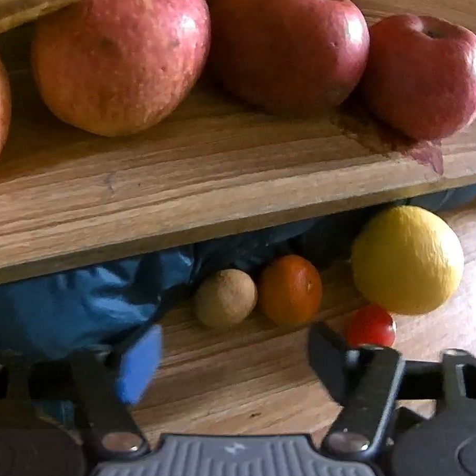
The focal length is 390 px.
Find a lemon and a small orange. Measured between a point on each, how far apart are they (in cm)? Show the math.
Lemon: pixel (406, 259), depth ~ 16.6 cm
Small orange: pixel (290, 282), depth ~ 17.0 cm
Difference in the image plane ~ 5.5 cm
Depth difference = 17.0 - 16.6 = 0.4 cm
Total distance = sqrt(difference in the image plane**2 + depth difference**2) = sqrt(5.5**2 + 0.4**2) = 5.5 cm
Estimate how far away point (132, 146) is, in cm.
14.0
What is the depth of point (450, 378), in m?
0.075
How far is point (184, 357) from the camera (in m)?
0.170
